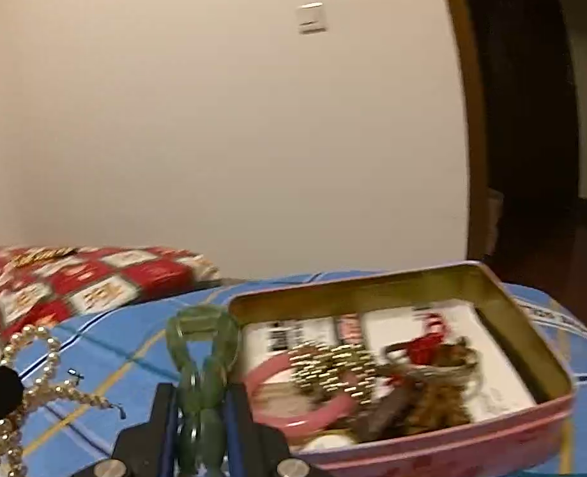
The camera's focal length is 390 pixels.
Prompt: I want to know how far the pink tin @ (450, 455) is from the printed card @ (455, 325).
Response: 14.1 centimeters

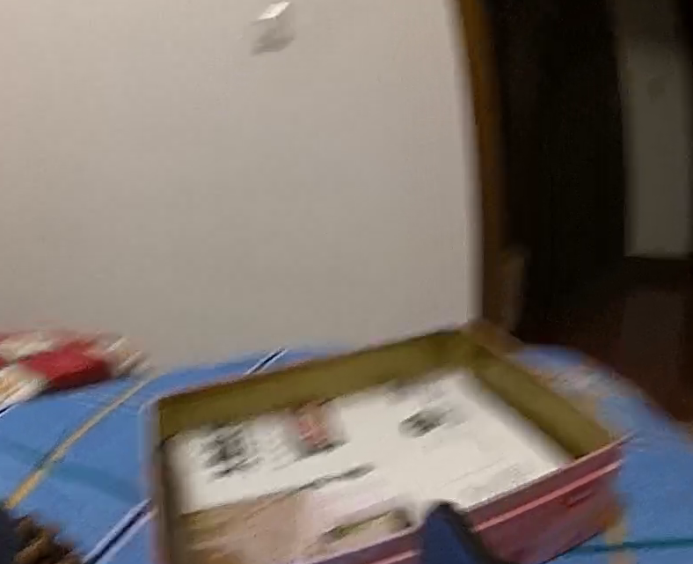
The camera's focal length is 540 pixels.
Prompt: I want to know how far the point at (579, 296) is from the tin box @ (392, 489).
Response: 254.1 centimeters

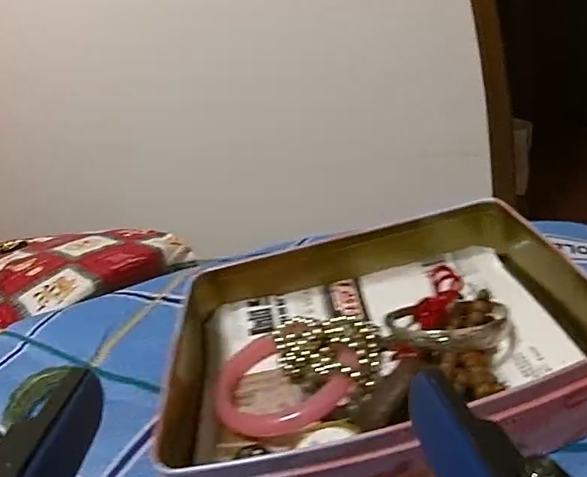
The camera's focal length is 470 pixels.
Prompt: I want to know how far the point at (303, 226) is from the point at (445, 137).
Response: 50.8 centimeters

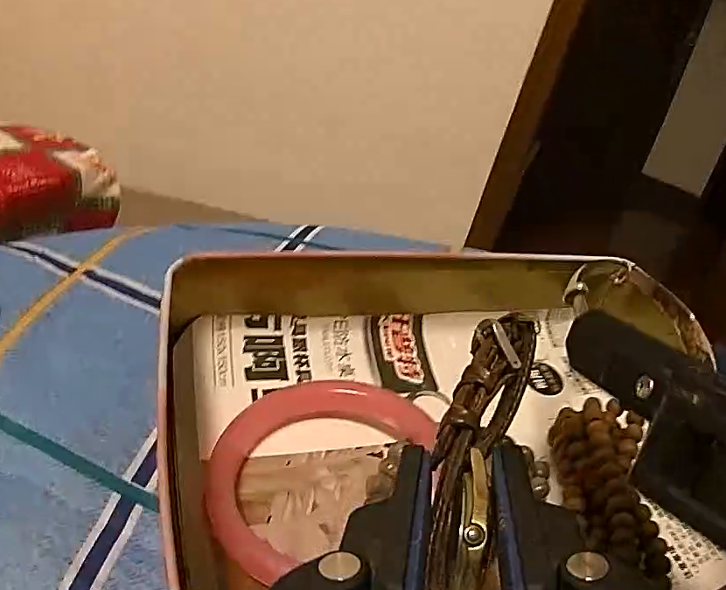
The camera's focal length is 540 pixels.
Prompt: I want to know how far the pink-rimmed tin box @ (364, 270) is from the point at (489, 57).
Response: 101.1 centimeters

